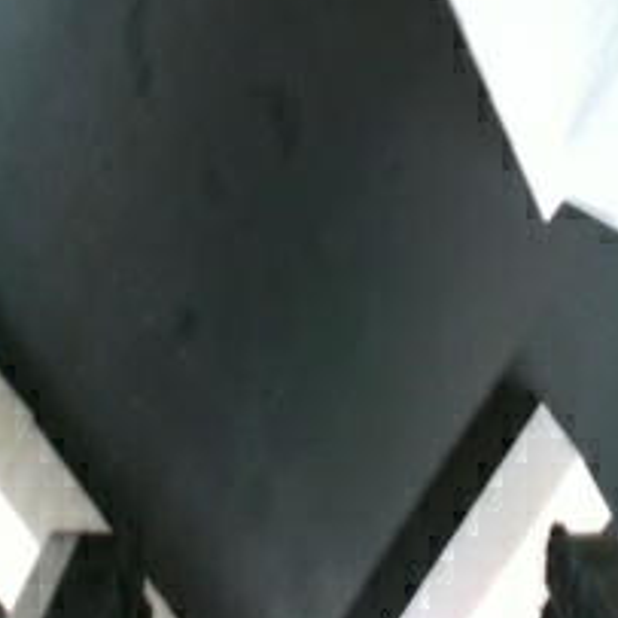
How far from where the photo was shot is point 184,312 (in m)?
0.20

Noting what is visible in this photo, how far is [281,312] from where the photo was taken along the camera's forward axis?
0.20 metres

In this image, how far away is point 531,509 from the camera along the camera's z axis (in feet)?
0.61

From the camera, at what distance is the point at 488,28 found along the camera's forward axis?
0.592ft

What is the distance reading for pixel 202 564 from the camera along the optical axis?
21.2 centimetres

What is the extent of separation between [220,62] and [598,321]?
165 millimetres

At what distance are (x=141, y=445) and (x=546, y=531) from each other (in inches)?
6.39

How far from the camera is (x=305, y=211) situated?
0.624 feet

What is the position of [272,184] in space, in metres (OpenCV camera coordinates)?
(-0.014, -0.027, 0.188)

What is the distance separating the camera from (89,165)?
18.4 centimetres

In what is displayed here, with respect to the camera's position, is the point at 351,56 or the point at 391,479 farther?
the point at 391,479

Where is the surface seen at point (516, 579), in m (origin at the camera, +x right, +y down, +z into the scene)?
(0.079, 0.059, 0.185)

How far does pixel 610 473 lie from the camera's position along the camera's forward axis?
0.21 meters

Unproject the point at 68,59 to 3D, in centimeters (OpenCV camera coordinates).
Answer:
(-8.8, -5.2, 17.8)

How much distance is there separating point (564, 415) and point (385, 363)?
80mm

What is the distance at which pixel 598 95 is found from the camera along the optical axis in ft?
0.60

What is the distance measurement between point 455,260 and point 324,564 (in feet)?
0.31

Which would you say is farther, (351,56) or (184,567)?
(184,567)

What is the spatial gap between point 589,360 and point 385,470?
0.09m

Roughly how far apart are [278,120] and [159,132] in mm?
45
